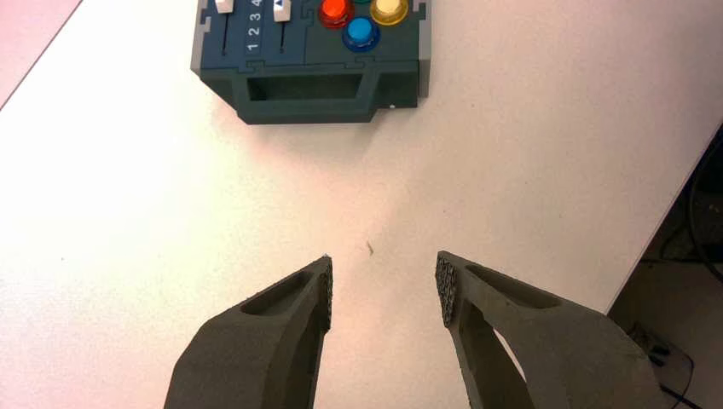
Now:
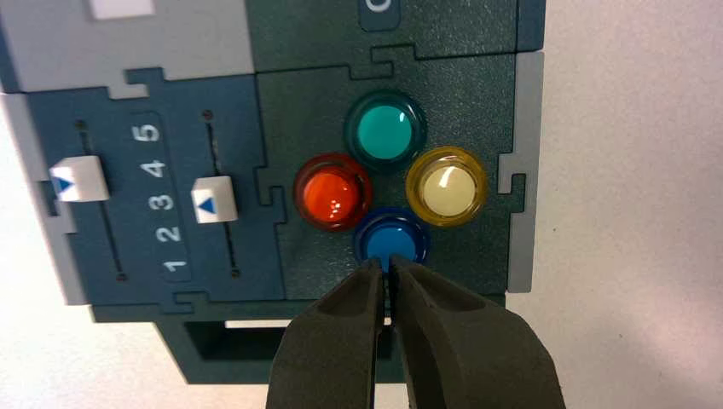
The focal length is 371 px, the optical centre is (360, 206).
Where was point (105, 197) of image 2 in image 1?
[231, 10]
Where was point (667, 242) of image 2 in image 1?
[547, 115]
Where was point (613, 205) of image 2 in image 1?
[509, 90]
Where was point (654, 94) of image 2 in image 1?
[523, 30]
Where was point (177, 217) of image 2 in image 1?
[261, 23]
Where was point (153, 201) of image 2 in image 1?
[251, 16]
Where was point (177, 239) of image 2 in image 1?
[257, 33]
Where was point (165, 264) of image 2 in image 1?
[247, 46]
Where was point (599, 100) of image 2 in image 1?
[493, 32]
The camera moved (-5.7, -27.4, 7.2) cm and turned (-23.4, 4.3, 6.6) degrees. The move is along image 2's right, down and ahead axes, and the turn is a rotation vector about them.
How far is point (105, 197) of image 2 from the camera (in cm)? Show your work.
Match in image 1: (231, 10)
Lens distortion: small
Without the rotation = (231, 10) rotated by (23.4, -4.3, -6.6) degrees = (94, -242)
Shift in y = -242 − 197 = -439 px
Pixels from centre = -242 − 206 = -448 px
Depth = (focal length × move down − pixels from centre × move ahead) / shift = (371 × (-27.4) − (-448) × 7.2) / (-439) = (-10165.4 − (-3225.6)) / (-439) = -6939.8 / (-439) = 15.8 cm
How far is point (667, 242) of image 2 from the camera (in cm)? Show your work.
Match in image 1: (547, 115)
Lens distortion: small
Without the rotation = (547, 115) rotated by (23.4, -4.3, -6.6) degrees = (527, -93)
Shift in y = -93 − 242 = -335 px
Pixels from centre = -93 − 206 = -299 px
Depth = (focal length × move down − pixels from centre × move ahead) / shift = (371 × (-27.4) − (-299) × 7.2) / (-335) = (-10165.4 − (-2152.8)) / (-335) = -8012.6 / (-335) = 23.9 cm
